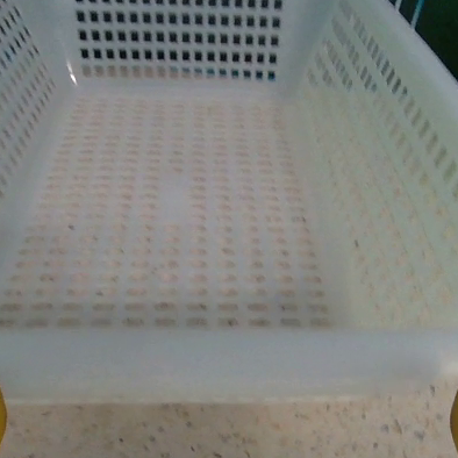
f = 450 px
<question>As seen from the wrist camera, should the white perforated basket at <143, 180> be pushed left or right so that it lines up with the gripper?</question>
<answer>right</answer>
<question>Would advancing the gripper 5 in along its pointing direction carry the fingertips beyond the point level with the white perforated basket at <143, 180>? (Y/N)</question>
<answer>N</answer>
